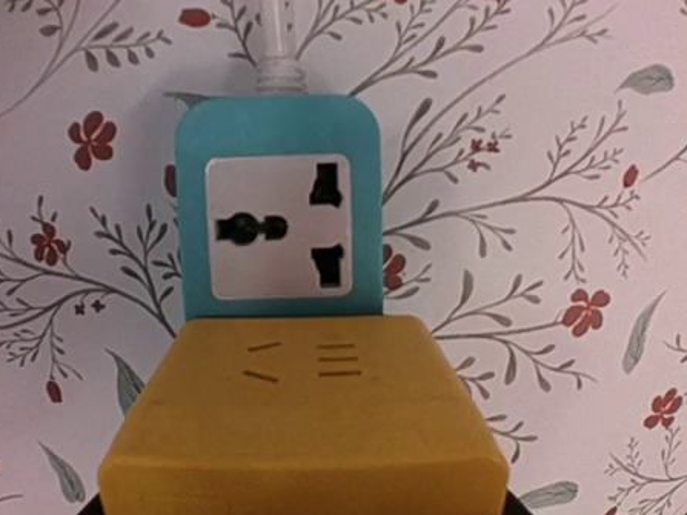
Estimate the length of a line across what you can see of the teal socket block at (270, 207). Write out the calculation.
True size ≈ 4.7 cm
Opposite edges: (178, 209), (379, 205)
Size in the image = √((379 - 178)² + (209 - 205)²) = 201 px
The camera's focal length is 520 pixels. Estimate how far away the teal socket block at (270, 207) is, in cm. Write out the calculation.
Depth = focal length · true size / size in the image = 520 · 4.7 / 201 = 12.2 cm
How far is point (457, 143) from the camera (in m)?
0.152
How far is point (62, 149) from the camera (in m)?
0.149
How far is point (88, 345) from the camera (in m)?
0.156
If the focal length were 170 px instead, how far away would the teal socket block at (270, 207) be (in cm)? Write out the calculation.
Depth = focal length · true size / size in the image = 170 · 4.7 / 201 = 4.0 cm
